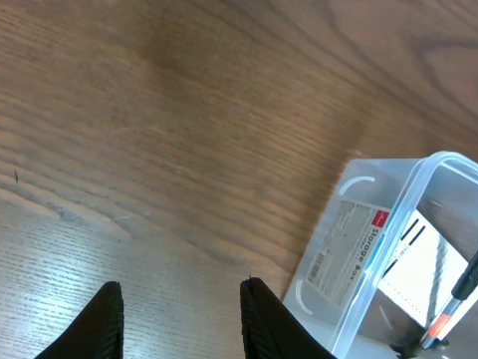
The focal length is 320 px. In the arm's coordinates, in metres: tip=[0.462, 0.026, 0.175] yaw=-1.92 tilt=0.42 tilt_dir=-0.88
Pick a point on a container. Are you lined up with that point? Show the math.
Container: pixel (395, 229)
Spot straight below the gripper: (148, 199)
Offset right in the picture ≈ 0.150 m
Offset up in the picture ≈ -0.007 m
Picture right, in the arm's axes = (cos(yaw), sin(yaw)) = (cos(-1.92), sin(-1.92)) = (-0.342, -0.940)
Picture up, in the arm's axes = (-sin(yaw), cos(yaw)) = (0.940, -0.342)
Move = offset right × picture right + offset up × picture up = 0.150 × (-0.342, -0.940) + (-0.007) × (0.940, -0.342) = (-0.058, -0.139) m
Target = tip + move = (0.462, 0.026) + (-0.058, -0.139) = (0.404, -0.113) m
Distance to move = √((-0.058)² + (-0.139)²) = 0.151 m
Lined up (within 0.02 m)? 0.151 ≥ 0.02, so no
